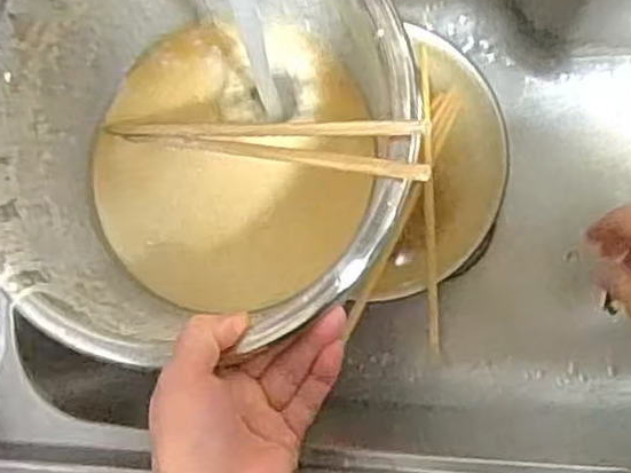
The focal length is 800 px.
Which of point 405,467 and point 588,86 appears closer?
point 405,467

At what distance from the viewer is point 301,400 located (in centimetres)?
41.5

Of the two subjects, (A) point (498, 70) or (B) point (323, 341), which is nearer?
(B) point (323, 341)

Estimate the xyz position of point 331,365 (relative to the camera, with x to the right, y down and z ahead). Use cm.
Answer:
(0.8, 6.7, 41.1)

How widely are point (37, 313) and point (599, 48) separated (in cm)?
49.4

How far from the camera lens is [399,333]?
707 mm

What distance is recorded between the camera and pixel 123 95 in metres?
0.552

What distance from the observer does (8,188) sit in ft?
1.559

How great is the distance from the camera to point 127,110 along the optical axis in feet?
1.814

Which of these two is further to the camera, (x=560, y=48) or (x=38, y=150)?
(x=560, y=48)

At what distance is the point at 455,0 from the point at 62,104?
0.357m

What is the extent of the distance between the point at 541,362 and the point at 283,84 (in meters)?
0.340

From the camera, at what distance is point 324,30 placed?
0.495 meters

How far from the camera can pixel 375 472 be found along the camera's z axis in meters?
0.493

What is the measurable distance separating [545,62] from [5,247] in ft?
1.528

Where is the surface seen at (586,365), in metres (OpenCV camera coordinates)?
(0.230, 0.110, 0.665)

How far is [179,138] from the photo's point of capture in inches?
19.49

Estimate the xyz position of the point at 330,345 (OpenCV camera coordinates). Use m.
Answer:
(0.008, 0.056, 0.410)

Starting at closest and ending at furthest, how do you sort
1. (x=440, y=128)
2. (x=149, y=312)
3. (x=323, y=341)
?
(x=323, y=341)
(x=149, y=312)
(x=440, y=128)

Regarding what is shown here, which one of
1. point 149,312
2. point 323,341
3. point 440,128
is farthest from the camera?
point 440,128

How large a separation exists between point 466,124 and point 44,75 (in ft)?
1.082

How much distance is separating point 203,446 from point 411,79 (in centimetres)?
20.6

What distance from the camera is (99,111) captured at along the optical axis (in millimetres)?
546
